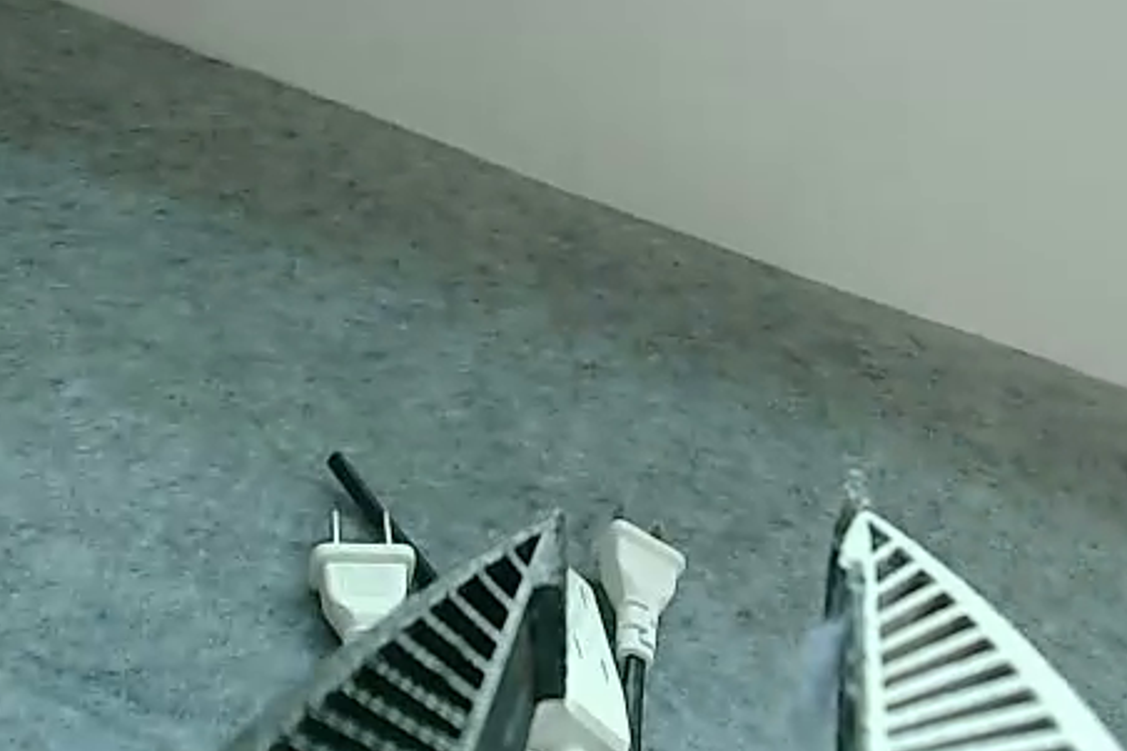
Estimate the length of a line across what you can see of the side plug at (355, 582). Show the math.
True size ≈ 2.0 cm
Edge pixels: (334, 629), (373, 545)
Size in pixels = √((373 − 334)² + (629 − 545)²) = 93 px
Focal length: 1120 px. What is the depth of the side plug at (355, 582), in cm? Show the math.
Distance from the camera = focal length × true size ÷ size in pixels = 1120 × 2.0 ÷ 93 = 24.1 cm
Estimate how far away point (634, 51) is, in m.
0.429
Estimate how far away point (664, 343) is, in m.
0.384
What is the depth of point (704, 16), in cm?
41.6
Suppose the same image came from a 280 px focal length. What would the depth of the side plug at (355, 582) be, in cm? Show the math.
Distance from the camera = focal length × true size ÷ size in pixels = 280 × 2.0 ÷ 93 = 6.0 cm
